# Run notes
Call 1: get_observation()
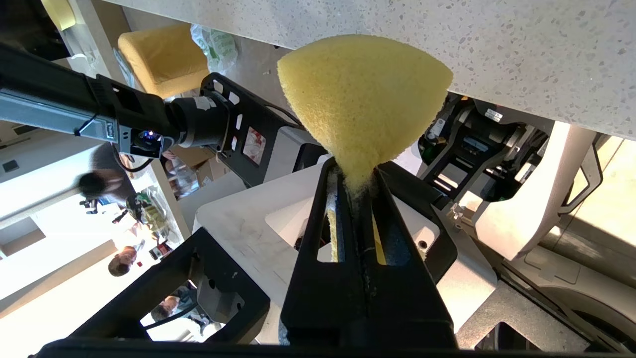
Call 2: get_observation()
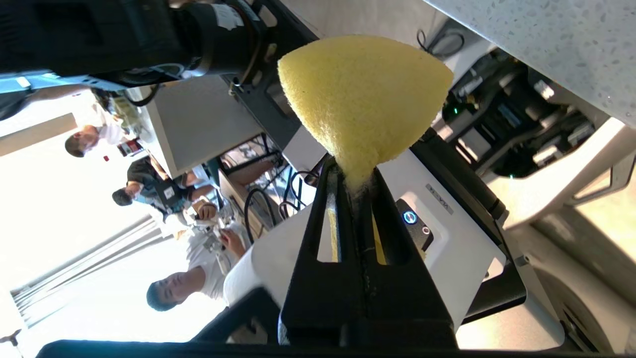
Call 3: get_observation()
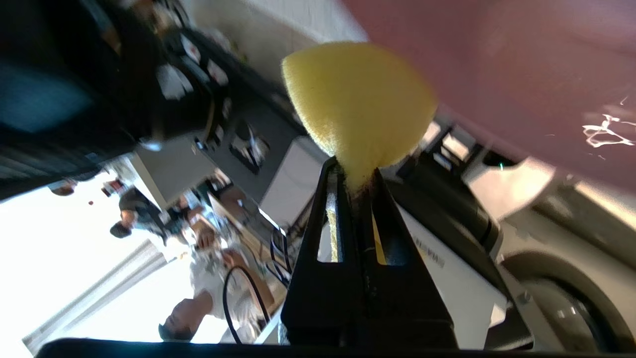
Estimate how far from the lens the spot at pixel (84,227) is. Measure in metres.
3.338
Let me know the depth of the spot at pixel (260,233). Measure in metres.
1.764
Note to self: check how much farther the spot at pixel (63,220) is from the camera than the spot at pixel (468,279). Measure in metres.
2.832
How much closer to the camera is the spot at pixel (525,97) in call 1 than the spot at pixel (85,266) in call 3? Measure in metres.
3.292
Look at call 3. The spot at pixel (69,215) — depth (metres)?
3.178
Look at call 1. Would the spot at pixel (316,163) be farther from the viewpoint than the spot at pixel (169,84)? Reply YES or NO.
NO.
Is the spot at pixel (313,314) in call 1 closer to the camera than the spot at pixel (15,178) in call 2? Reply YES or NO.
YES.
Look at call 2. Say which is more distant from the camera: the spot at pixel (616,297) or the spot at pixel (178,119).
spot at pixel (178,119)
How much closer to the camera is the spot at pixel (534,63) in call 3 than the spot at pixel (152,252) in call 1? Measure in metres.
1.516
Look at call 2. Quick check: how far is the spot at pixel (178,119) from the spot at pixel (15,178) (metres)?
2.591
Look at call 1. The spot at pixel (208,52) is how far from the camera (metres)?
2.016
